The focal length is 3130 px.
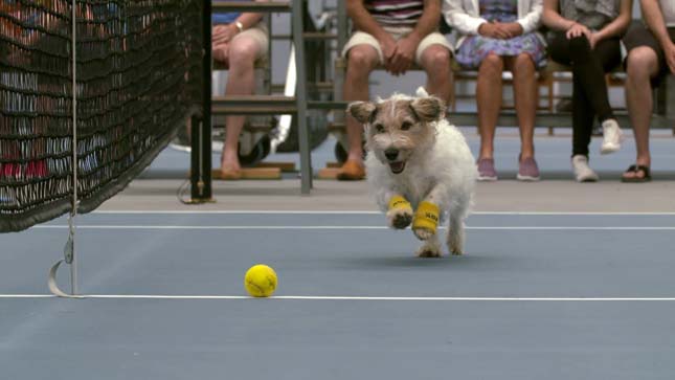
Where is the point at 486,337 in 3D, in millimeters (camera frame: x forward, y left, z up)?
(8227, -390, -388)

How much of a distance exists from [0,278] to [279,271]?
3.50 feet

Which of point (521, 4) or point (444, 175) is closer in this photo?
point (444, 175)

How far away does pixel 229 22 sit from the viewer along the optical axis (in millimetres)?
21491

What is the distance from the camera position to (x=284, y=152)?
28.9 m

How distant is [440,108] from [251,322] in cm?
352

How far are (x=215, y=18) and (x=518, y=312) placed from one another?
1251 cm

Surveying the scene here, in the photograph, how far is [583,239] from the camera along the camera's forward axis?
13.7 m

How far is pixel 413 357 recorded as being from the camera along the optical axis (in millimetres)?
7612

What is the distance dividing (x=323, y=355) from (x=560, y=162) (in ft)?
60.8

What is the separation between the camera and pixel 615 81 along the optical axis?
32422 mm

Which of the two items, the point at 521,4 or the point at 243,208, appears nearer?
the point at 243,208

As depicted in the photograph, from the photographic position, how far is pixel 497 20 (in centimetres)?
2138

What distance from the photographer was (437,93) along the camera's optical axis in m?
20.6

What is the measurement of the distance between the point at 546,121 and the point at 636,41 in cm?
180

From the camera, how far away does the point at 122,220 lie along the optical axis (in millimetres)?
15481

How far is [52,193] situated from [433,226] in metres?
2.19

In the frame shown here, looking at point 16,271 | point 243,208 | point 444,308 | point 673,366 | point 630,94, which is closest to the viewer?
point 673,366

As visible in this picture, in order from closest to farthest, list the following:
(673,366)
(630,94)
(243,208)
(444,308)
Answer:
(673,366), (444,308), (243,208), (630,94)

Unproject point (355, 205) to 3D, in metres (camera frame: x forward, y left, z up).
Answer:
(17.08, -0.10, -0.09)

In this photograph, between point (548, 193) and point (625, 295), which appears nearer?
point (625, 295)

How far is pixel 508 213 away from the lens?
16.3 m

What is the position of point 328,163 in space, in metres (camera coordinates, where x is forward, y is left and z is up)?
(22.61, 0.07, 0.19)
